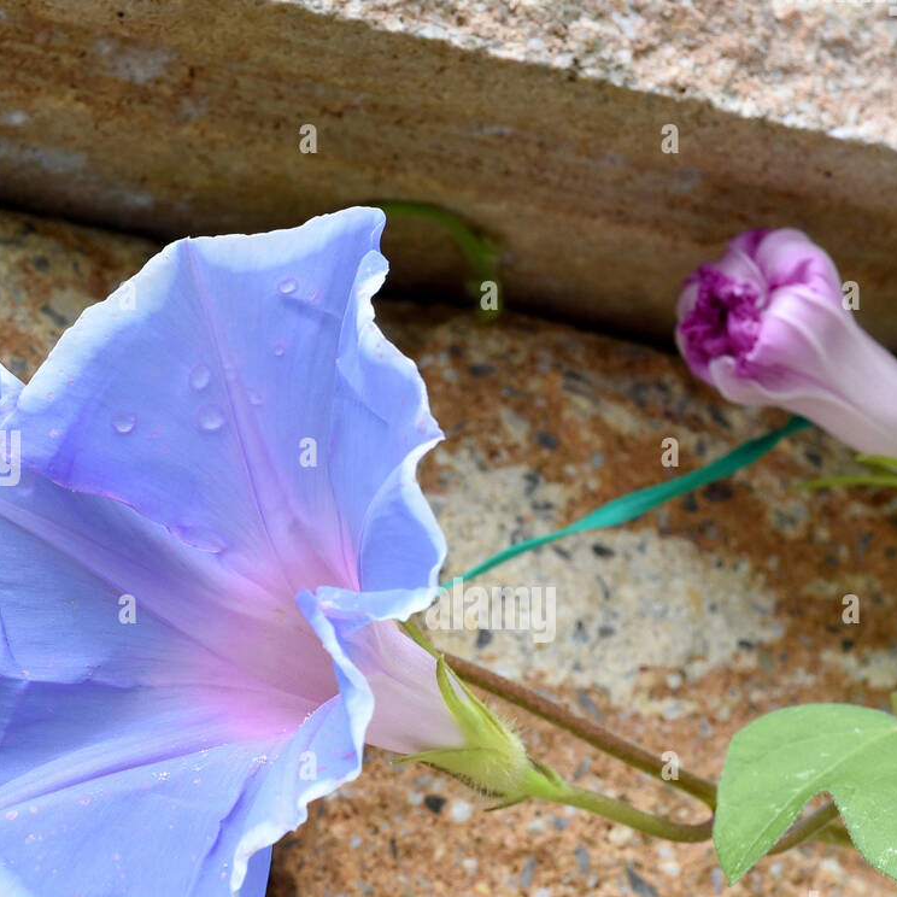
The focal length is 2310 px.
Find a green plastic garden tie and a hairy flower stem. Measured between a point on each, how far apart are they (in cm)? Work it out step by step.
Green plastic garden tie: pixel (739, 456), depth ≈ 28.4 cm
Hairy flower stem: pixel (582, 731), depth ≈ 24.9 cm
Offset across the image ≈ 3.9 cm
Depth offset = 28.4 - 24.9 = 3.5 cm
Straight-line distance = sqrt(offset across the image^2 + depth offset^2) = sqrt(3.9^2 + 3.5^2) = 5.2 cm
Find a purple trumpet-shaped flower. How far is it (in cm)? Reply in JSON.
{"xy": [163, 604], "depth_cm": 22.5}
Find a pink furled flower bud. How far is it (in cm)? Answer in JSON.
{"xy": [804, 350], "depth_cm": 26.6}
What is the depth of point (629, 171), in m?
0.265
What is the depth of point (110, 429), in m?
0.218
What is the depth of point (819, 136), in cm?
25.9
